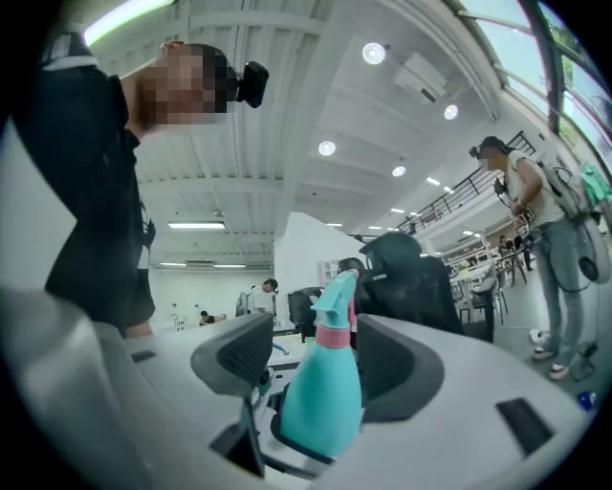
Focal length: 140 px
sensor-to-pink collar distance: 0.11 meters
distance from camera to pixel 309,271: 3.74 meters
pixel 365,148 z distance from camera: 4.10 meters
